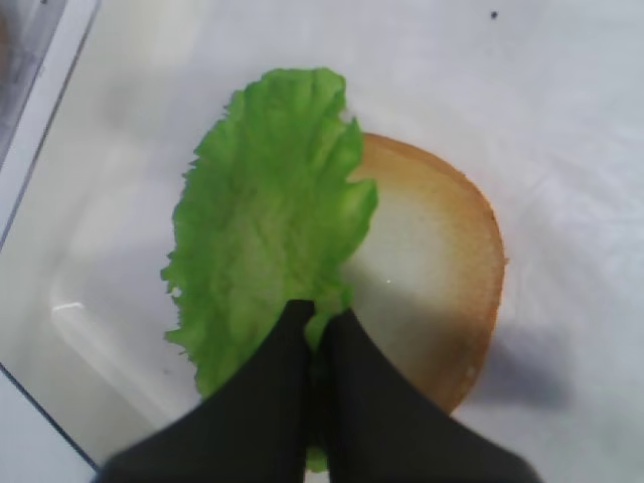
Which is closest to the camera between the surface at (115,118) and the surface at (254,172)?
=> the surface at (254,172)
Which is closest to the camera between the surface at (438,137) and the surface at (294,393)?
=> the surface at (294,393)
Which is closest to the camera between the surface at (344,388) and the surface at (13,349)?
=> the surface at (344,388)
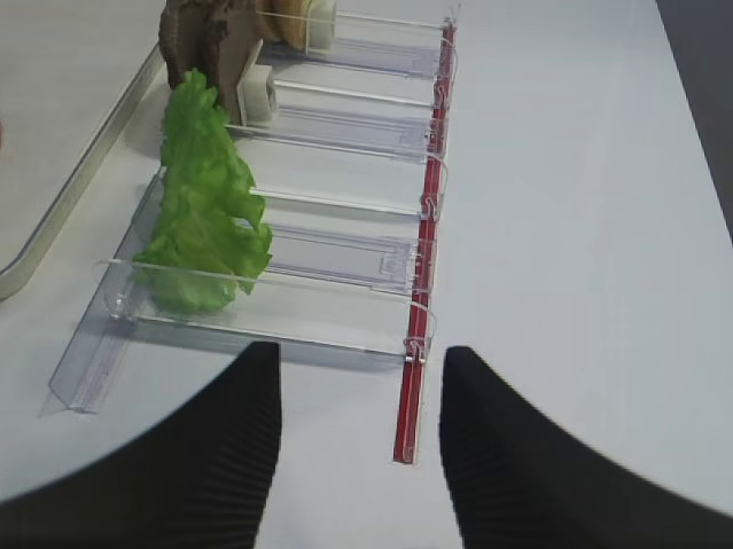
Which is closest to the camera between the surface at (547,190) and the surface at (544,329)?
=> the surface at (544,329)
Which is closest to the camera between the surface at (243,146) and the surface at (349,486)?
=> the surface at (349,486)
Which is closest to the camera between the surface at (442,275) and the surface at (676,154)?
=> the surface at (442,275)
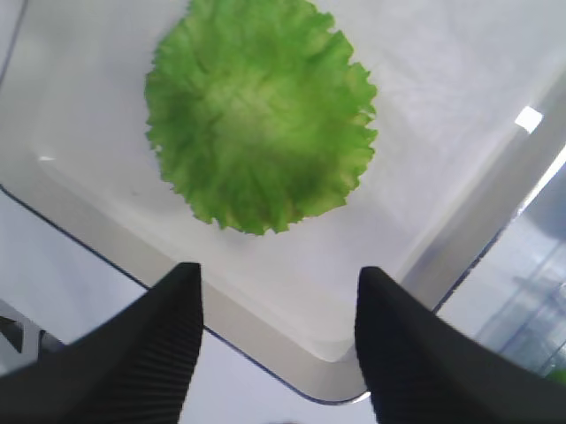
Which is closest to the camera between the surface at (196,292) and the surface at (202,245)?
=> the surface at (196,292)
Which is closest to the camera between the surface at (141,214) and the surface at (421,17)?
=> the surface at (421,17)
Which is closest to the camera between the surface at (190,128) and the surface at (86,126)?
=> the surface at (190,128)
